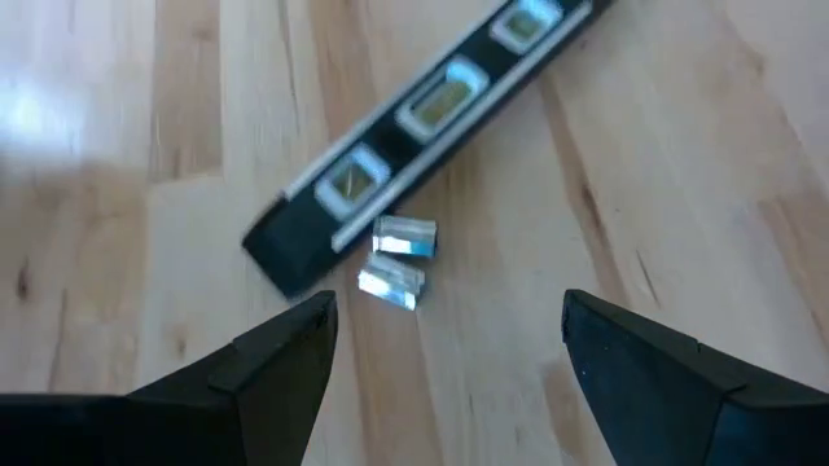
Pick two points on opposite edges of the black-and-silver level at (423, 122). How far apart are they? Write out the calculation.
Physical size ~ 4.0 cm
Edge pixels: (397, 95), (453, 153)
Size in pixels = sqrt((453 - 397)**2 + (153 - 95)**2) = 81 px
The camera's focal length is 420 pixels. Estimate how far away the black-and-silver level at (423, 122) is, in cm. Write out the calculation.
Depth = focal length * physical size / size in pixels = 420 * 4.0 / 81 = 20.7 cm
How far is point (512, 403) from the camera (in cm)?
16.5
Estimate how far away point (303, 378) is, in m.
0.08
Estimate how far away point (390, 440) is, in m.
0.17
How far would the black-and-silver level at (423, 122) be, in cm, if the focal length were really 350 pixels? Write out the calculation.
Depth = focal length * physical size / size in pixels = 350 * 4.0 / 81 = 17.3 cm
